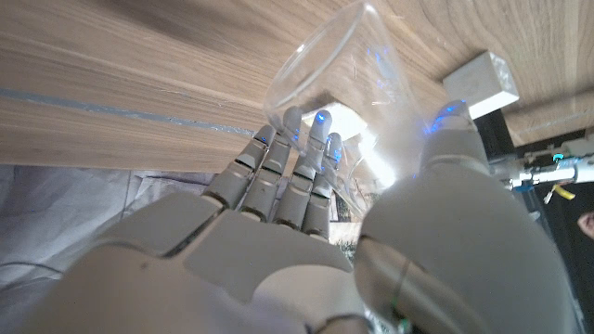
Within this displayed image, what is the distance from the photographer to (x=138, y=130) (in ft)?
1.021

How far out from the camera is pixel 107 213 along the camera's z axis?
1.399ft

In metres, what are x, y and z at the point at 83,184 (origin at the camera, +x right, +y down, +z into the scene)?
(-0.438, 0.018, 0.415)

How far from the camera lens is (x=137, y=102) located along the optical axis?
253 mm

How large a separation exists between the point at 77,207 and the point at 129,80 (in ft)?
1.152

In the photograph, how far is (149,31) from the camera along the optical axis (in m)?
0.172

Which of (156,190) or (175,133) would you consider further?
(156,190)

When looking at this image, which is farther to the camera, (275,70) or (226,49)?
(275,70)

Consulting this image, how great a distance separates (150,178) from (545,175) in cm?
83.3

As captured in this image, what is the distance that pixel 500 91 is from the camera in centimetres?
23.9

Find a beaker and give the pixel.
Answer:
(347, 80)

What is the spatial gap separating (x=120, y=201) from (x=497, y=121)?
2.522 ft

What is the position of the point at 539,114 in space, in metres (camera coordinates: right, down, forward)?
(0.554, -0.128, 0.478)

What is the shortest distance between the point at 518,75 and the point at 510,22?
146 millimetres

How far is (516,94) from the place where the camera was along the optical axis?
259 mm

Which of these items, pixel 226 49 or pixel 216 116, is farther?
pixel 216 116

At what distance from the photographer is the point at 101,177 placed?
43.3 cm

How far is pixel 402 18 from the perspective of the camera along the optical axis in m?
0.192
